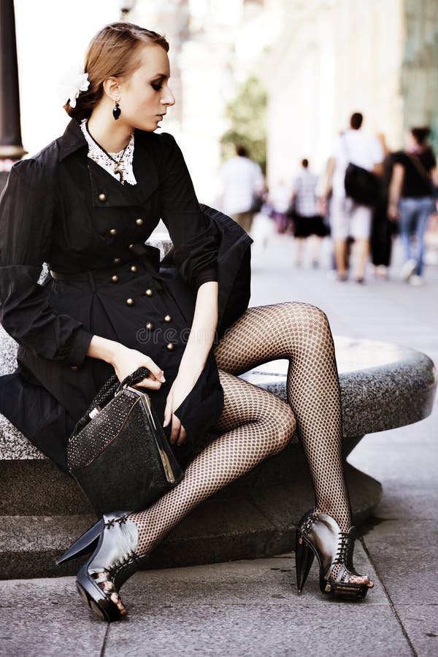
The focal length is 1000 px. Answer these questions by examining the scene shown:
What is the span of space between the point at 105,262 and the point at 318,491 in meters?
0.89

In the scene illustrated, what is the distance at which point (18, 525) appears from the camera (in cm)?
304

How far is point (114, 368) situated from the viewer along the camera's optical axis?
8.89ft

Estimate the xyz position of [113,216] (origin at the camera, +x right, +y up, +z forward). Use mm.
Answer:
(-302, 321, 2859)

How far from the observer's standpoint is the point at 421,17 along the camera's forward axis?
24453 millimetres

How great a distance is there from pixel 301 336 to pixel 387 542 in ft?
2.99

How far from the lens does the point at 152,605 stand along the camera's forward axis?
2768mm

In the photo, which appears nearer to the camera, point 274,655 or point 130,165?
point 274,655

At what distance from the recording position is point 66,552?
268 cm

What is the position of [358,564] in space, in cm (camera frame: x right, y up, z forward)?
(44, -74, 314)

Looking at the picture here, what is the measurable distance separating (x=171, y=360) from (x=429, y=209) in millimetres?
9945

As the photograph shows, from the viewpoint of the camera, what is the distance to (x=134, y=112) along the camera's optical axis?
9.25ft

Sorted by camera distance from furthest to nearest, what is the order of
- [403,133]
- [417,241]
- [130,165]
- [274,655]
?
[403,133], [417,241], [130,165], [274,655]

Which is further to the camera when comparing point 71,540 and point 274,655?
point 71,540

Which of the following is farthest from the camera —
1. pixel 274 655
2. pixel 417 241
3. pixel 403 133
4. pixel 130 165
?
pixel 403 133

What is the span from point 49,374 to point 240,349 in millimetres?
595

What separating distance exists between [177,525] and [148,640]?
0.33 meters

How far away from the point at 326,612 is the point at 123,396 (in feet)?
2.71

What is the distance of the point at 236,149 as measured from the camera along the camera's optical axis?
577 inches

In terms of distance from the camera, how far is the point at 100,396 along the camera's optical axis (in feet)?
8.82

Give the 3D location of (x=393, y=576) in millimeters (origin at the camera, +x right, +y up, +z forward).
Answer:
(532, -755, 3037)

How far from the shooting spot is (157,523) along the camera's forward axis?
263 centimetres

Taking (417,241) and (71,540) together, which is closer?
(71,540)
